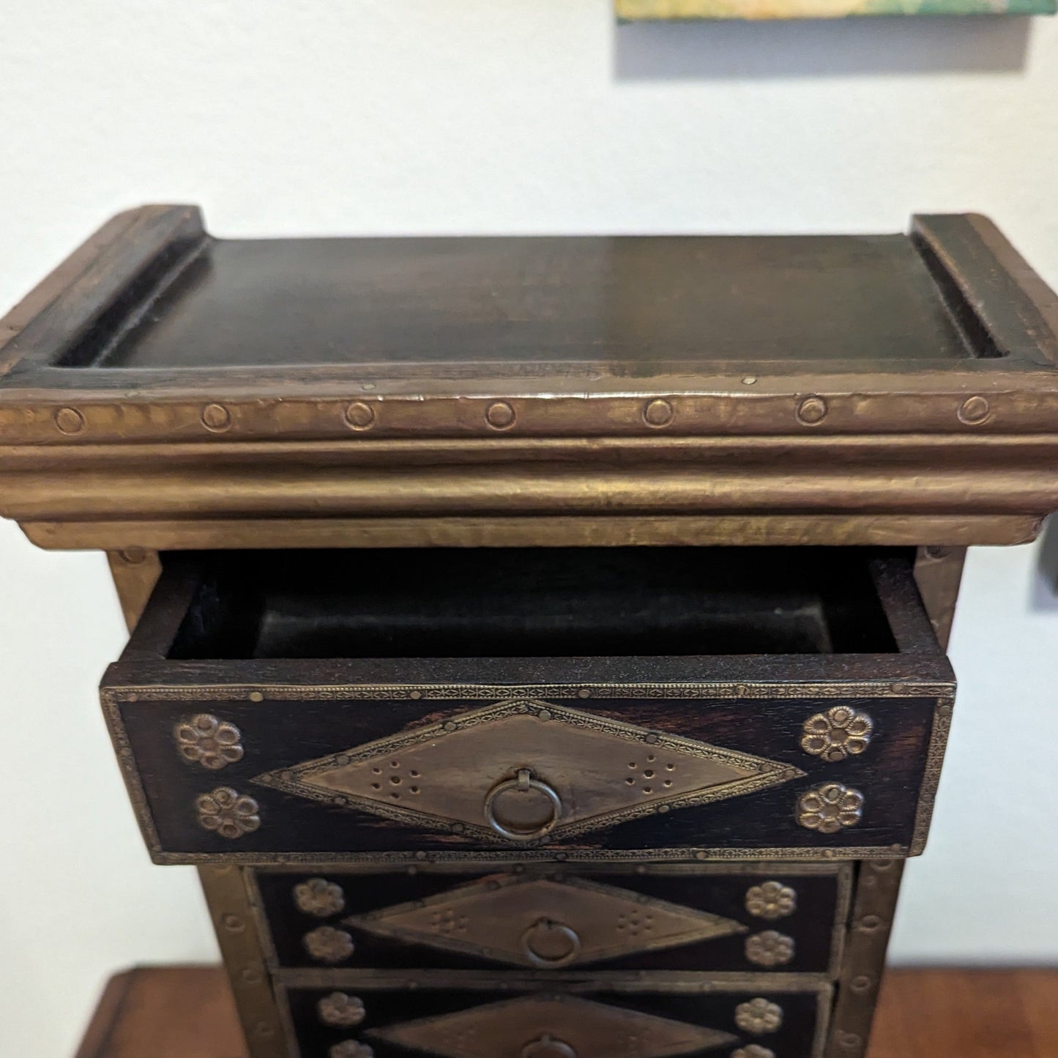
Q1. What size is the drawer front seen at (534, 772) along its longest edge? Give it in centimeters. Return JSON.
A1. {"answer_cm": 19.9}

Q2. Depth to the open drawer seen at (534, 706), please. Give it in centimeters. Return JSON.
A2. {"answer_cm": 39.3}

Q3. What is the length of the brass trim seen at (530, 534) at its widest or tallest, whichever is longer? Give it in centimeters. Return JSON.
A3. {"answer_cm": 25.5}

